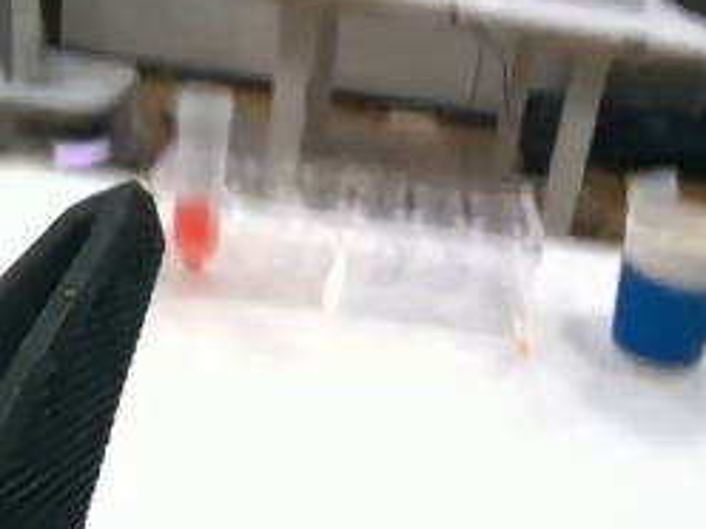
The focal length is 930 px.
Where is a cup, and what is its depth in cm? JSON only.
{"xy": [687, 251], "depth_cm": 53.6}
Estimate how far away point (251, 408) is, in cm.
48.3
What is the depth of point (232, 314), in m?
0.564
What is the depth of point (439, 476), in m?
0.457
